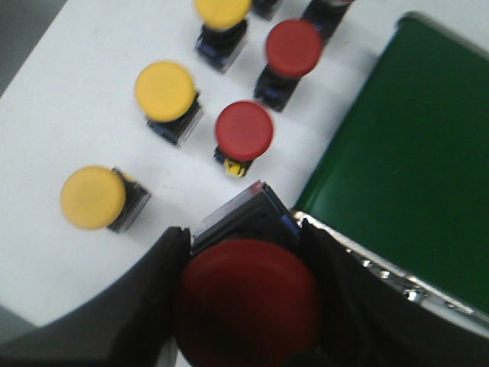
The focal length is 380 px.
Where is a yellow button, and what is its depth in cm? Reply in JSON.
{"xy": [94, 191], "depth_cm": 23.0}
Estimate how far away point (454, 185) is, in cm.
24.5
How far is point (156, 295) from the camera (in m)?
0.08
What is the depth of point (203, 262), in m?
0.10
